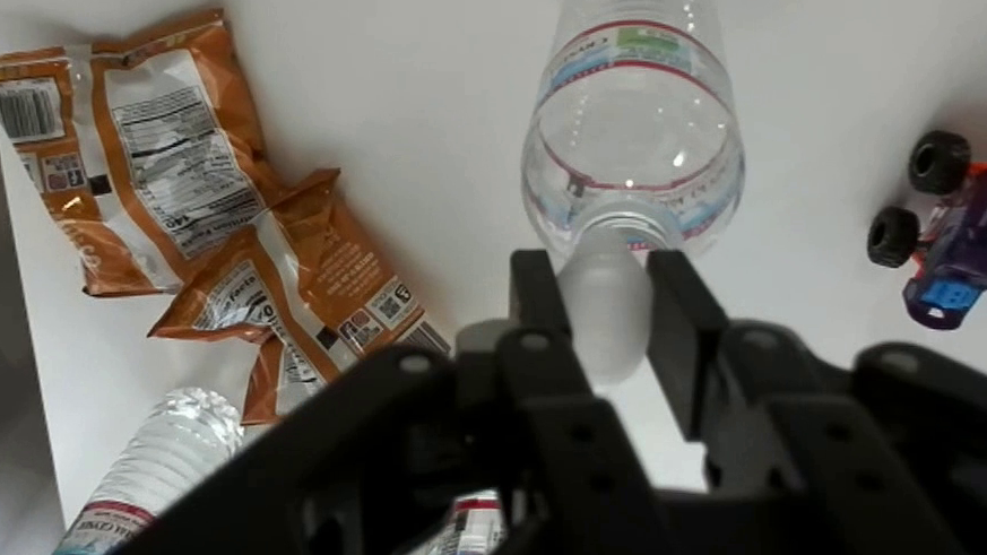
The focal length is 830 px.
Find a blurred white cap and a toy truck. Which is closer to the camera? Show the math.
Blurred white cap: pixel (607, 319), depth ≈ 16.5 cm
Toy truck: pixel (966, 224), depth ≈ 34.0 cm
Comparison: 16.5 < 34.0
Answer: blurred white cap
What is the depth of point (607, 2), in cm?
28.6
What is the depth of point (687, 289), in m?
0.149
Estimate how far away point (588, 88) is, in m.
0.230
